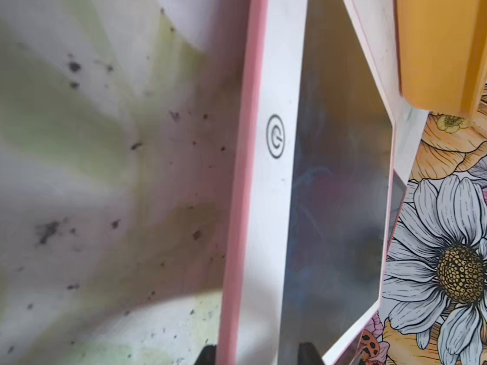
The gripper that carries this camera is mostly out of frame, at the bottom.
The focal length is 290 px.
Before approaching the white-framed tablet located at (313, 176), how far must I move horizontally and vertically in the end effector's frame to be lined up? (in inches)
Right: 0.8 inches; up: 1.6 inches

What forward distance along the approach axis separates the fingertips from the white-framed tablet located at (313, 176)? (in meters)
0.049 meters

